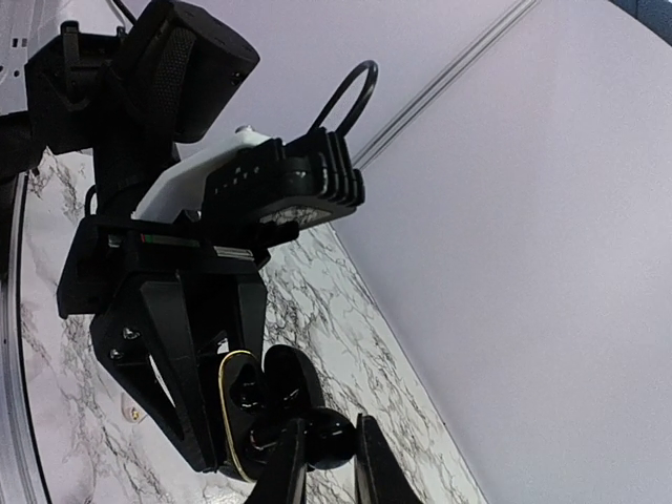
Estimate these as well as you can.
the point at (168, 467) camera depth = 0.292 m
distance from camera to the point at (580, 231) = 0.599 m
camera range to the point at (34, 279) = 0.307 m
viewer distance to the point at (504, 270) = 0.690 m
